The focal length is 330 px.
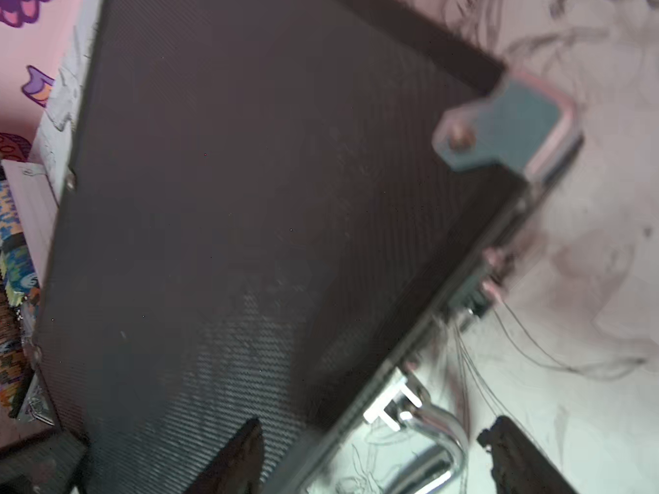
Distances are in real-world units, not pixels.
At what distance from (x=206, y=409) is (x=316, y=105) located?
0.387ft

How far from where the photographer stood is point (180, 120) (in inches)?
5.68

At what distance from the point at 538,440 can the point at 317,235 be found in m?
0.109

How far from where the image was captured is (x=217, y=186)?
0.433 ft

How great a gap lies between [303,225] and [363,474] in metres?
0.131

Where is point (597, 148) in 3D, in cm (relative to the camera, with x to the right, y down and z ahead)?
(9.0, -3.1, 9.8)

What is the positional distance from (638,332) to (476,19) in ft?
0.393

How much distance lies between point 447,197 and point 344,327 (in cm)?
4.7

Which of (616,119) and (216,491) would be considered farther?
(616,119)

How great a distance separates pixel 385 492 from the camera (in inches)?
6.19

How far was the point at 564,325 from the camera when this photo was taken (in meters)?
0.106

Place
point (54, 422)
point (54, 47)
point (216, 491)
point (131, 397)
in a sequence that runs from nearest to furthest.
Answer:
point (216, 491) < point (131, 397) < point (54, 422) < point (54, 47)

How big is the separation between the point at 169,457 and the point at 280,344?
9.0 cm

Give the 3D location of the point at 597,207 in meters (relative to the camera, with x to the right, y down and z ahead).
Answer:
(0.090, -0.012, 0.099)

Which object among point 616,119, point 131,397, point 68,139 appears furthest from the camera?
point 68,139

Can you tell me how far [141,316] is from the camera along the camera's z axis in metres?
0.168

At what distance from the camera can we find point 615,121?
95mm

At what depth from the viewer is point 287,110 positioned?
109 mm

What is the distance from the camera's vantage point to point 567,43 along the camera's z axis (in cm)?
10.3

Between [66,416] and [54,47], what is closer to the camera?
[66,416]

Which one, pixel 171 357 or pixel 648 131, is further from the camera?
pixel 171 357

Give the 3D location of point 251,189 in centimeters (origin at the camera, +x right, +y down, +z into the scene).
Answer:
(-2.6, -1.9, 12.0)

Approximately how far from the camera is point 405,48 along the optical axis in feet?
0.279
